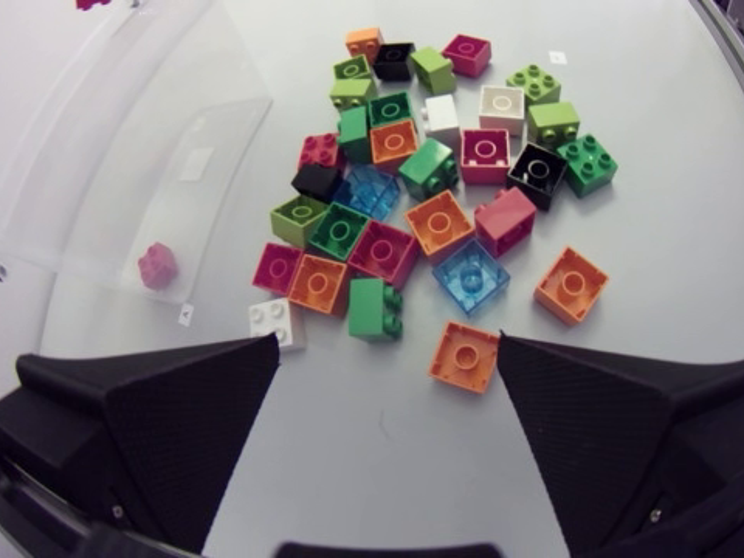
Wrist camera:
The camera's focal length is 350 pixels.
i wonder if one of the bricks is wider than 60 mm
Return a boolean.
false
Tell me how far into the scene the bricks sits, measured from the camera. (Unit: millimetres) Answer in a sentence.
The camera depth at the bricks is 207 mm.
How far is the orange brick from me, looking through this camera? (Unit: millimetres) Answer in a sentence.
The orange brick sits 182 mm from the camera.
